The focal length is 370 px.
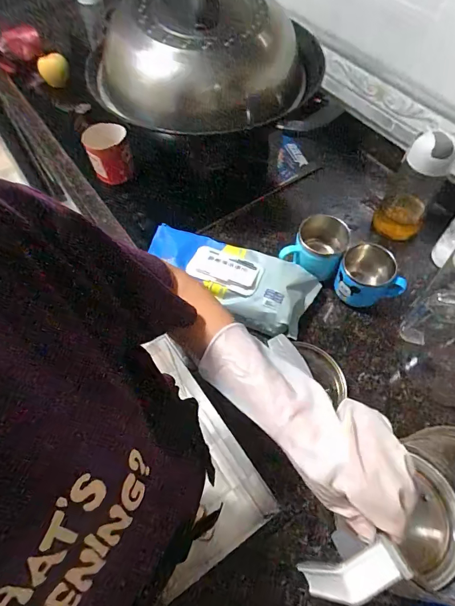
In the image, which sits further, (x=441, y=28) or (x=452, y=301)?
(x=441, y=28)

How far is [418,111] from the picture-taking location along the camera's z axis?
2.215ft

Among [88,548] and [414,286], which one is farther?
[414,286]

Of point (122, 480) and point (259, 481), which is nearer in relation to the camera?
point (122, 480)

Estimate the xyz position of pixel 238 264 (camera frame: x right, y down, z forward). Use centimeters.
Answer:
(1.7, -6.0, 57.9)

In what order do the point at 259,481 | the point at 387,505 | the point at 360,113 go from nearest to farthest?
the point at 387,505 → the point at 360,113 → the point at 259,481

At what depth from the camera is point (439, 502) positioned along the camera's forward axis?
0.435 metres

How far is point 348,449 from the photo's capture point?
1.033 ft

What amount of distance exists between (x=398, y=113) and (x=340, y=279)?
0.380 meters

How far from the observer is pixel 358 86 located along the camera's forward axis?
764mm

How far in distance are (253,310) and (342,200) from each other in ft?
1.129

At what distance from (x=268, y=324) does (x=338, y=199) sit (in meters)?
0.344

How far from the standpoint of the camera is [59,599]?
23.2 centimetres

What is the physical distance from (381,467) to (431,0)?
0.678 metres

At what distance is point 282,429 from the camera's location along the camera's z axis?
336 millimetres

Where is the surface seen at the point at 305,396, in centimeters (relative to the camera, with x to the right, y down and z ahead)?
(7.4, 8.8, 35.3)

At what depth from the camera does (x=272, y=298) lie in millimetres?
547

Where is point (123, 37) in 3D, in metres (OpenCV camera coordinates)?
(-0.152, -0.388, 0.547)

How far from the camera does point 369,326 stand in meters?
0.601

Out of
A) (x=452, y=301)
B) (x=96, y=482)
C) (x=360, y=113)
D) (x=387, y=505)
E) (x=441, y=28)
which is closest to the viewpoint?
(x=96, y=482)

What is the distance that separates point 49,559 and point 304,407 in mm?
221

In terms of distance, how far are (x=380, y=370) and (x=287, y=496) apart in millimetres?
239

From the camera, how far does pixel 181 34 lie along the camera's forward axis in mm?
537
